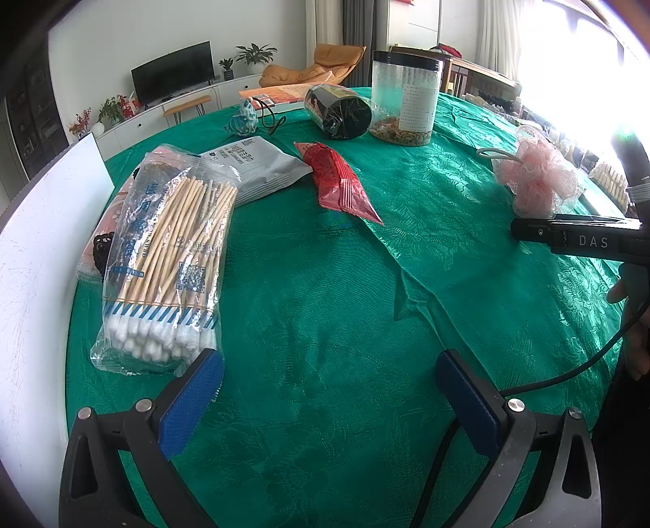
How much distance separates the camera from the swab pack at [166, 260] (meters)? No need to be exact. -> 0.11 meters.
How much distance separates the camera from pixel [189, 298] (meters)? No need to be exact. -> 0.10 meters.
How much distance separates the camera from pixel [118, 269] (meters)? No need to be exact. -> 0.10 meters.
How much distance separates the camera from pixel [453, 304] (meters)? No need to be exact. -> 0.13 meters.
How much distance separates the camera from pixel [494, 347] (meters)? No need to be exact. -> 0.11 meters.
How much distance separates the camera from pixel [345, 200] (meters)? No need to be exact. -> 0.14 meters.
